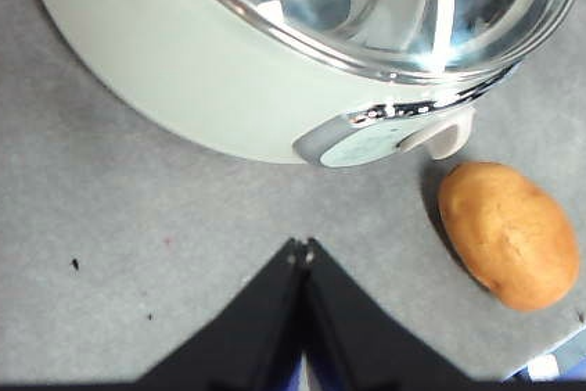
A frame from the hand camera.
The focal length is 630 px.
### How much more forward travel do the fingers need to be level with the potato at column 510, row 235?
Approximately 198 millimetres.

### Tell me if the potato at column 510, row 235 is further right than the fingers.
Yes.

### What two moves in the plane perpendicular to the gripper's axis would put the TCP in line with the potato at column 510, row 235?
Right by 118 millimetres, down by 107 millimetres.

